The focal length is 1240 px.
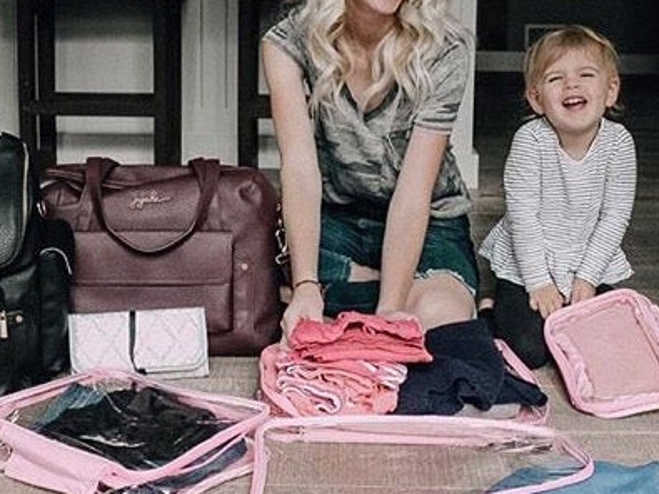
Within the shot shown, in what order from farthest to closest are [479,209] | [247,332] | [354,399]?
[479,209]
[247,332]
[354,399]

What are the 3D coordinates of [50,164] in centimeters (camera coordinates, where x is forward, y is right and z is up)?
(401, -91, 27)

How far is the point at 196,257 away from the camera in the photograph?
83.3 inches

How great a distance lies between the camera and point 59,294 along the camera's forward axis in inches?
77.0

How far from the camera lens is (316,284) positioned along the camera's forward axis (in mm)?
2072

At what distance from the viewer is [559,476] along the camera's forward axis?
1561 millimetres

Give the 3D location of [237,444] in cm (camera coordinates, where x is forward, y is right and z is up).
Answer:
(169, -12, -27)

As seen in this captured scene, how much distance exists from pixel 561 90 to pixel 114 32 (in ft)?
7.50

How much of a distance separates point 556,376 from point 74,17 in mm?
2560

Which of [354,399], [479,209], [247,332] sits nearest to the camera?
[354,399]

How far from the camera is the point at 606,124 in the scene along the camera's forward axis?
228 cm

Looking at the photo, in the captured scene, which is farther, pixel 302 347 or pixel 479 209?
pixel 479 209

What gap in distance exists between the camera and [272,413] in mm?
1842

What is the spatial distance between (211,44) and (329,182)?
1.92 metres

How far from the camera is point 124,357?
1992 millimetres

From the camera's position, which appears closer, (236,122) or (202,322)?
(202,322)

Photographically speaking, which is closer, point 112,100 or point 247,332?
point 247,332

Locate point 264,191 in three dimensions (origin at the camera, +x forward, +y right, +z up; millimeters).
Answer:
(2158, -114, 98)

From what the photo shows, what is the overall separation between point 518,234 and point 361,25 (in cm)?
47

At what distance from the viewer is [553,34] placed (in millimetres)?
2261

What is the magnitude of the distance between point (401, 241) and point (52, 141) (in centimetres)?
224

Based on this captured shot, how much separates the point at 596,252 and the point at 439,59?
45cm

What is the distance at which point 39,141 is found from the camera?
407 cm
